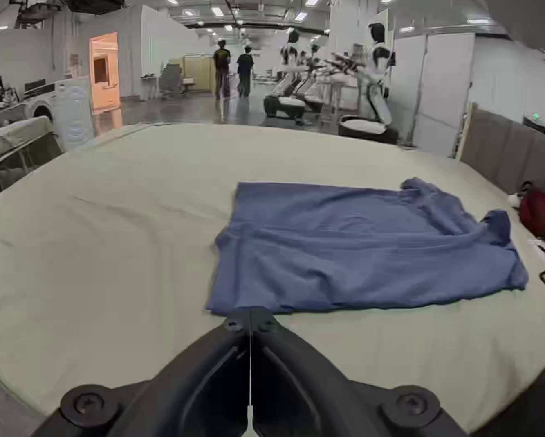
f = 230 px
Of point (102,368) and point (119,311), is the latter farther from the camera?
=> Yes.
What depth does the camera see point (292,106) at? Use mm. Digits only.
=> 3487
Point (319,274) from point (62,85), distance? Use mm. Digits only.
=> 2770
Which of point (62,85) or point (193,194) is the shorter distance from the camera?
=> point (193,194)
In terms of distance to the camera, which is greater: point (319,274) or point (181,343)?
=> point (319,274)
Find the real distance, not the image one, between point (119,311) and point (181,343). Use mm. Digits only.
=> 92
